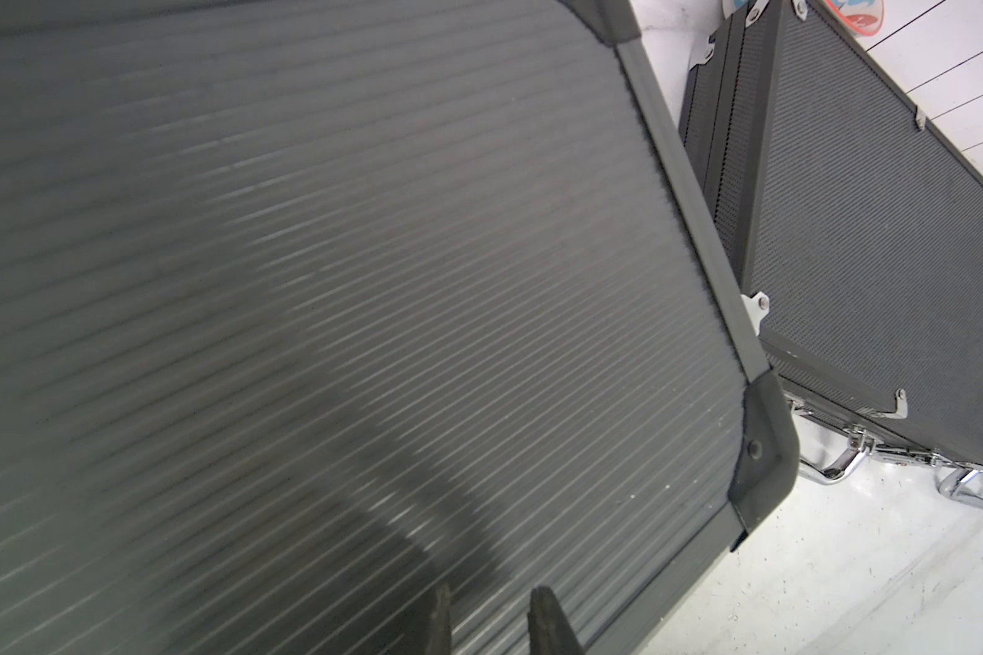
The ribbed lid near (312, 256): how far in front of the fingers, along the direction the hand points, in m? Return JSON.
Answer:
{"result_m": 0.03}
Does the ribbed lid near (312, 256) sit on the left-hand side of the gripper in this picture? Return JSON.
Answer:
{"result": true}
